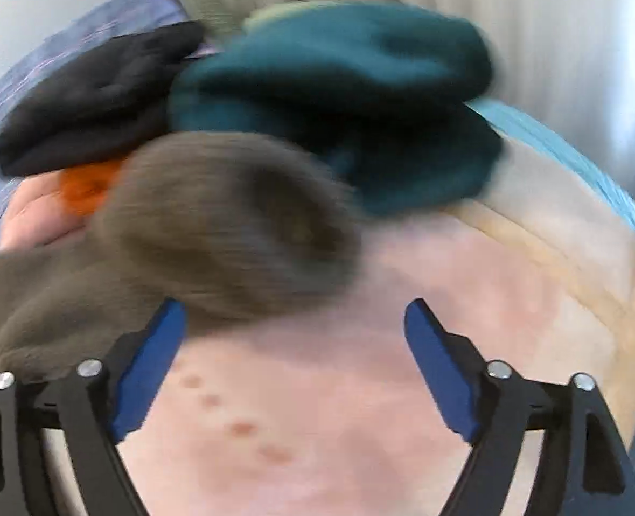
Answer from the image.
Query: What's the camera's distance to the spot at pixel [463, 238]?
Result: 213 mm.
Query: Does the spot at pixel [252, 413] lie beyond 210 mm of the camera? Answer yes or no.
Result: No.
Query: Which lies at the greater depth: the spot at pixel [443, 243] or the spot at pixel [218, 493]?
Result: The spot at pixel [443, 243].
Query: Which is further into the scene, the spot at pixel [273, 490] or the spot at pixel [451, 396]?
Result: The spot at pixel [273, 490].
